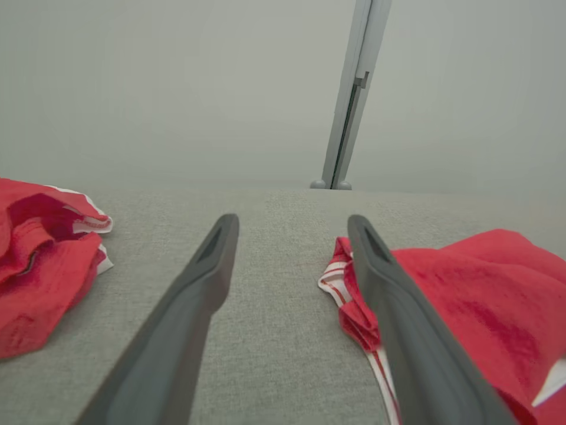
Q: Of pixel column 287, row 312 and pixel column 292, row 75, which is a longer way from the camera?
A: Pixel column 292, row 75
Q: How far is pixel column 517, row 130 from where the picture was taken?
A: 68.5 centimeters
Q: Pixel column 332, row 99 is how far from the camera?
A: 61.9 centimeters
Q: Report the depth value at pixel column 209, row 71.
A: 56.7 centimeters
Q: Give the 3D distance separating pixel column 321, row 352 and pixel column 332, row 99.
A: 55.1 centimeters
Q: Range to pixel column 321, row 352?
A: 19.1 centimeters
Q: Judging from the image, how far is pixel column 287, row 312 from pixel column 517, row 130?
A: 81.2 centimeters
